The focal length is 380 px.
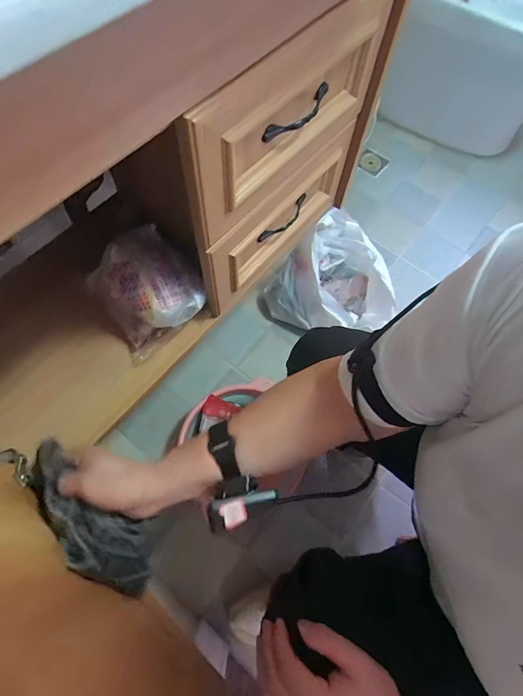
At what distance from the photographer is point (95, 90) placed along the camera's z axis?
0.35 meters

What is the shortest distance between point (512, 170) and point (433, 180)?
29.4cm

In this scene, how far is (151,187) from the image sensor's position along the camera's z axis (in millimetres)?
638

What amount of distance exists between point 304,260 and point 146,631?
2.488 feet

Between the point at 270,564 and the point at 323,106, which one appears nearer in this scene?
the point at 323,106

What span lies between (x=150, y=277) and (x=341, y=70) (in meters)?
0.38

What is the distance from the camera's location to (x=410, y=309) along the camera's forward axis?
0.36m

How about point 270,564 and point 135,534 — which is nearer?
point 135,534

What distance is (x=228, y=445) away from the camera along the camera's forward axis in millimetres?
395

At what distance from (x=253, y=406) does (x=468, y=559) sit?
0.23m

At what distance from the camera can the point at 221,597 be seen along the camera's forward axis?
2.538 ft

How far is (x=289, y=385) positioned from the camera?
40.2 centimetres

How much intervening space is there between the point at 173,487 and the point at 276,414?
13.0cm

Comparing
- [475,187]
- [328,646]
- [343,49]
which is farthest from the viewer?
[475,187]

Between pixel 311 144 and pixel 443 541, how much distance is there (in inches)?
20.43

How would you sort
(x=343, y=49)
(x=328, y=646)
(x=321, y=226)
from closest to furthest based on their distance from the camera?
(x=328, y=646) < (x=343, y=49) < (x=321, y=226)

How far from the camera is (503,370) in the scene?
0.24 metres

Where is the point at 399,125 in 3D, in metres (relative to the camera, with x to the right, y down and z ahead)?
(0.469, -0.754, 1.272)

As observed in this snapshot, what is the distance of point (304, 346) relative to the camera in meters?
0.57

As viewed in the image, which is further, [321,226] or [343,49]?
[321,226]

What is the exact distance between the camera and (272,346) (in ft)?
3.32

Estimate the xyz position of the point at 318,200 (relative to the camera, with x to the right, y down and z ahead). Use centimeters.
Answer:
(10.7, -27.8, 70.6)

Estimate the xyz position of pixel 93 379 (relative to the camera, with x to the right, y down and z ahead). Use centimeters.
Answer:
(-28.3, 5.3, 63.3)
